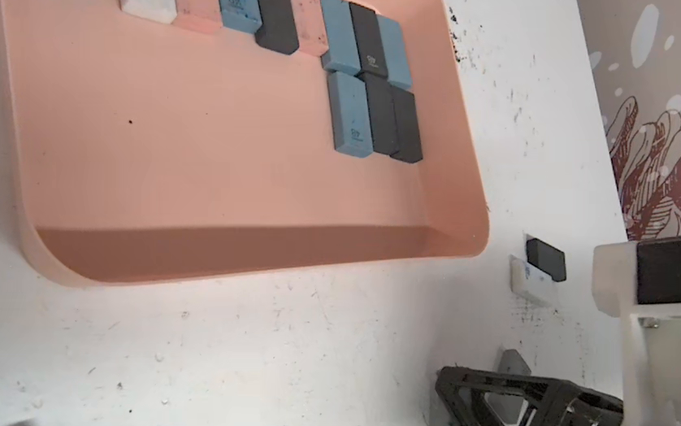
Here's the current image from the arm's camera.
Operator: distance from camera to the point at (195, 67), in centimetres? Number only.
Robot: 27.9
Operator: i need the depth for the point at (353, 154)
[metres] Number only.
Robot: 0.339
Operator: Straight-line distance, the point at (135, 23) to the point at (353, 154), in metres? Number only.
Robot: 0.139
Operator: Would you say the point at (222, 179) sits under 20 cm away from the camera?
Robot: No.
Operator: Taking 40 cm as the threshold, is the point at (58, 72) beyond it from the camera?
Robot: No.
